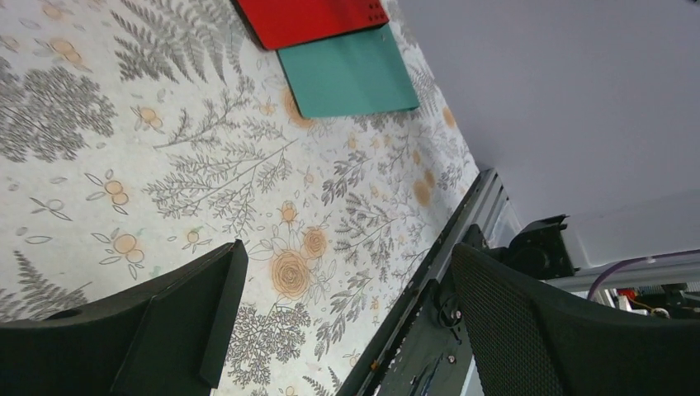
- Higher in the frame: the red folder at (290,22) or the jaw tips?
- The red folder at (290,22) is higher in the frame.
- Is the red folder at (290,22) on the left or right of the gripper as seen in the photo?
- Left, I think.
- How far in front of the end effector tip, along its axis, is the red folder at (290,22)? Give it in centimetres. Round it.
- 31 cm or so.
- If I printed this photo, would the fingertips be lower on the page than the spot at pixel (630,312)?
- No.
